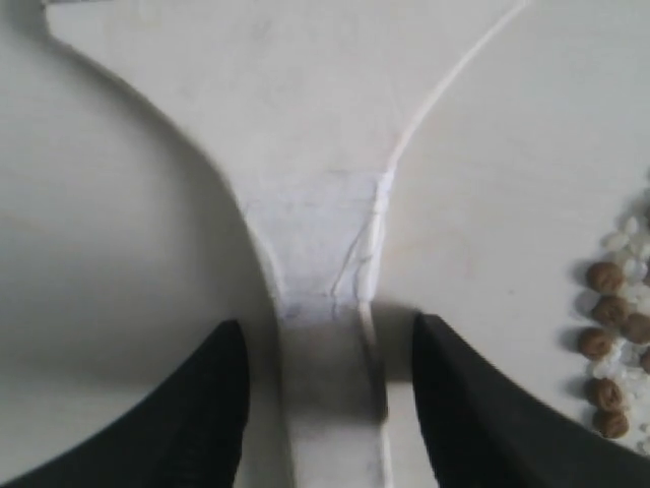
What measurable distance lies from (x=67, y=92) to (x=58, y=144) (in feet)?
0.038

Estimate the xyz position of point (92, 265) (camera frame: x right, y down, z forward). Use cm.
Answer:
(-5.3, 1.0, 11.7)

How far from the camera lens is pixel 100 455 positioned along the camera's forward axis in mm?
67

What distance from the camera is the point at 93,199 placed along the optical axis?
0.370 ft

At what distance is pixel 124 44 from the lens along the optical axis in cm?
9.6

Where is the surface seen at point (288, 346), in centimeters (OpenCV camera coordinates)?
(-0.8, 2.8, 11.1)

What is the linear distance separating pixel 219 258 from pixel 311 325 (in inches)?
1.05

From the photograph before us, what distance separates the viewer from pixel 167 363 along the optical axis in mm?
123

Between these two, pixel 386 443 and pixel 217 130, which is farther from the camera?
pixel 386 443

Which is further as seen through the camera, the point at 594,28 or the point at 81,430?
the point at 81,430

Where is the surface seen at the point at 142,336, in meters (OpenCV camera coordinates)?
(-0.043, 0.028, 0.121)

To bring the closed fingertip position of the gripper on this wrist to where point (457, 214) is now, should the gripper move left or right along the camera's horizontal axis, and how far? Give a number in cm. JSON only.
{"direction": "right", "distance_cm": 2.9}

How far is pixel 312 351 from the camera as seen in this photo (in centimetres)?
11.1

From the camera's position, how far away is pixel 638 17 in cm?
10.6

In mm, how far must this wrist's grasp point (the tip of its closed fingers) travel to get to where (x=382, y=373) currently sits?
14

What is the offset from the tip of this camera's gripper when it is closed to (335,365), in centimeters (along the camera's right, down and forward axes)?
(0.1, 0.0, -0.7)

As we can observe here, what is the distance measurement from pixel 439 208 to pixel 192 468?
73mm

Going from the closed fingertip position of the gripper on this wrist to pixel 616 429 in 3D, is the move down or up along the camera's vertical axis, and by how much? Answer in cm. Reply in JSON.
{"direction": "down", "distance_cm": 2.1}

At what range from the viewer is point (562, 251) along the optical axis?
118 millimetres

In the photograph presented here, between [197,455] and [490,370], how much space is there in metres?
0.051

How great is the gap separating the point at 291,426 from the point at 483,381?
2.02 inches

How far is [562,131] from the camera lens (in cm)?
11.1

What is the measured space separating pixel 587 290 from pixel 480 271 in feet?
0.085

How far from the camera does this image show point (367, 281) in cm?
10.7
